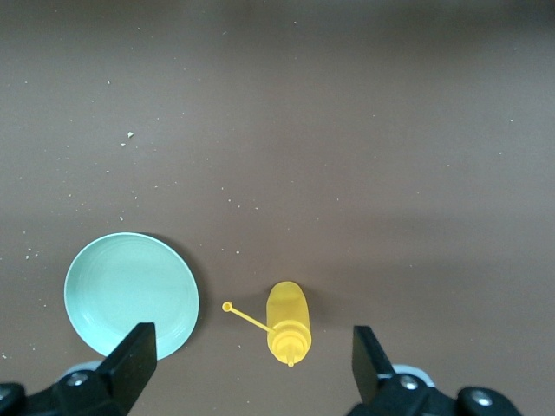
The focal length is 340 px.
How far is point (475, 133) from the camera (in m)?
0.464
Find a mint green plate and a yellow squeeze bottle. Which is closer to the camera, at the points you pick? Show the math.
Mint green plate: at (126, 281), depth ~ 50.2 cm
Yellow squeeze bottle: at (288, 328), depth ~ 35.0 cm
Compare the depths: 35.0 < 50.2
Closer: yellow squeeze bottle
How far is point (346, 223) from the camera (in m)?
0.484
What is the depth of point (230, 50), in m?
0.459
